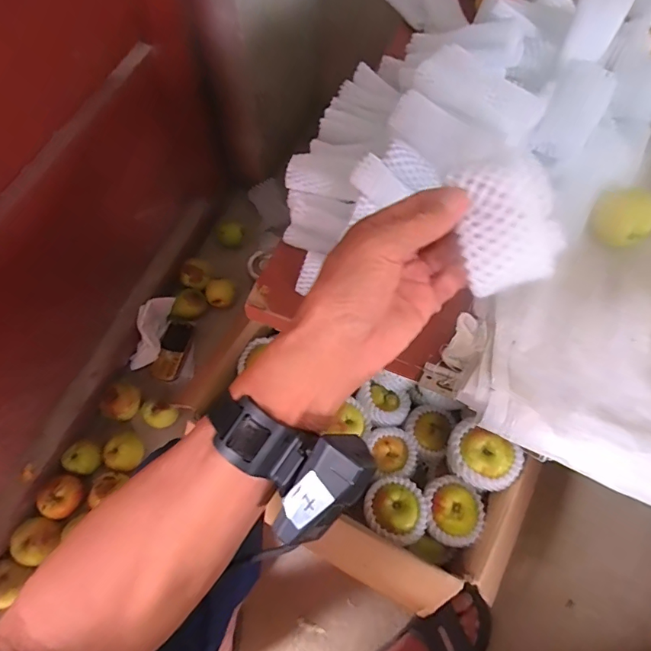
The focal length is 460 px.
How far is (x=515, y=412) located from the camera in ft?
1.353

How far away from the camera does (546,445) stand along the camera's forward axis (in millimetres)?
415

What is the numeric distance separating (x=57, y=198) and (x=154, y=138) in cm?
19.7

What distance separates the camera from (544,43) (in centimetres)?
56.2

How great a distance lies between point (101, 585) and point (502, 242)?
0.309 metres

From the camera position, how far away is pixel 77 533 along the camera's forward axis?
0.282 meters

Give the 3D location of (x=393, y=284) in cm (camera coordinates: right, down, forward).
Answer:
(4.0, -2.4, 27.2)

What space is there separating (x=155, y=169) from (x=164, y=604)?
67.3 cm

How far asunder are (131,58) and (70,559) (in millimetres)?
683

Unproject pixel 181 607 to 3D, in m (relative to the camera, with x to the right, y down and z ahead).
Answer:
(-0.086, 0.169, 0.276)

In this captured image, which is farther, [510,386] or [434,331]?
[434,331]

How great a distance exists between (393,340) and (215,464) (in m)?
0.132

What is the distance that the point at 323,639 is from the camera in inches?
27.64

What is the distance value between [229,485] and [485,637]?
0.642 m

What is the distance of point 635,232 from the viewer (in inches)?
19.44

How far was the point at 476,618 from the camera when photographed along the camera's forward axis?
685 mm

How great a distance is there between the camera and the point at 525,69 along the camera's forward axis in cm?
54.9

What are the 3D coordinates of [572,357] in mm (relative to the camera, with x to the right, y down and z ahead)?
(248, 32, 463)

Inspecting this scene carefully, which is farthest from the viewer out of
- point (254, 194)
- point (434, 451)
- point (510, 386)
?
point (254, 194)

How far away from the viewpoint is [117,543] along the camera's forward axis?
27.1cm

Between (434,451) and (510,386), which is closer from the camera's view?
(510,386)

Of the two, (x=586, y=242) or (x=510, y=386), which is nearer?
(x=510, y=386)

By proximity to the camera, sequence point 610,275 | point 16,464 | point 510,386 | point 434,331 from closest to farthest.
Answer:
1. point 510,386
2. point 434,331
3. point 610,275
4. point 16,464
